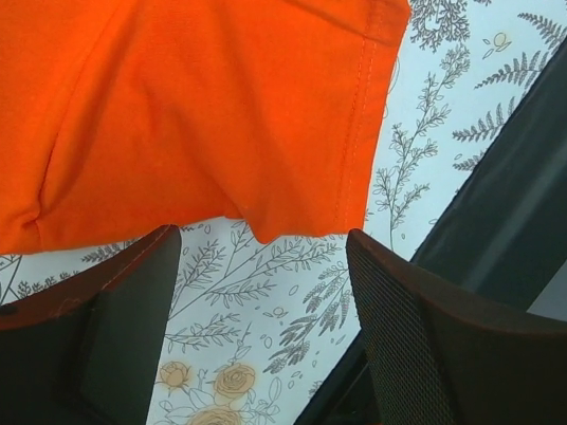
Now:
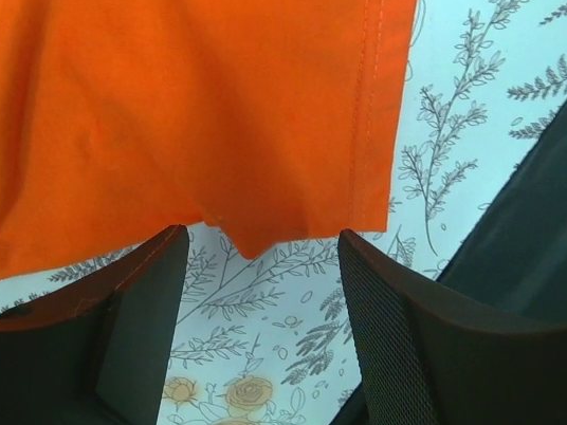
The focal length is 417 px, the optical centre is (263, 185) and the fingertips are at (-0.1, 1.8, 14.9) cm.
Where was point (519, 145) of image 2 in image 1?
[459, 175]
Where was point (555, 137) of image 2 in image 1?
[484, 172]
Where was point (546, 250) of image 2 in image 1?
[477, 262]
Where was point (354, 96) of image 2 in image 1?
[347, 126]
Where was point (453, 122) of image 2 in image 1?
[414, 152]
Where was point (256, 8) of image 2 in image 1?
[285, 55]
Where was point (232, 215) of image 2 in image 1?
[252, 208]
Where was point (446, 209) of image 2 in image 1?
[406, 222]
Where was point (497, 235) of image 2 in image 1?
[442, 247]
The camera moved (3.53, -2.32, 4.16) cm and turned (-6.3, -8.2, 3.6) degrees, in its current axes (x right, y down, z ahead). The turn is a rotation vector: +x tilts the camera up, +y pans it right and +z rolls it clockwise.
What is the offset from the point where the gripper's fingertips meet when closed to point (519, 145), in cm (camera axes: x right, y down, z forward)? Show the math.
Match in image 1: (459, 175)
Lens distortion: small
Without the rotation = (459, 175) rotated by (6.3, 8.2, -3.6) degrees = (538, 110)
Shift in y = 110 − 145 = -35 px
Pixels from centre = 110 − 185 = -75 px
Depth = (focal length × move down − pixels from centre × move ahead) / shift = (417 × (-2.32) − (-75) × 4.16) / (-35) = (-967.44 − (-312)) / (-35) = -655.44 / (-35) = 18.7 cm
Right of the camera ≈ 11.7 cm
Down from the camera ≈ -1.8 cm
Offset = (right, down, depth) − fingertips = (11.7, -1.8, 18.7) − (-0.1, 1.8, 14.9) = (11.8, -3.6, 3.8) cm
Is that point where the fingertips would close? no
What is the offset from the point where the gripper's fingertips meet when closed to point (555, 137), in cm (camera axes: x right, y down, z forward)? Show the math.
Match in image 1: (484, 172)
Lens distortion: small
Without the rotation = (484, 172) rotated by (6.3, 8.2, -3.6) degrees = (568, 105)
Shift in y = 105 − 137 = -32 px
Pixels from centre = 105 − 185 = -80 px
Depth = (focal length × move down − pixels from centre × move ahead) / shift = (417 × (-2.32) − (-80) × 4.16) / (-32) = (-967.44 − (-332.8)) / (-32) = -634.64 / (-32) = 19.8 cm
Right of the camera ≈ 14.1 cm
Down from the camera ≈ -2.3 cm
Offset = (right, down, depth) − fingertips = (14.1, -2.3, 19.8) − (-0.1, 1.8, 14.9) = (14.2, -4.1, 4.9) cm
Is that point where the fingertips would close? no
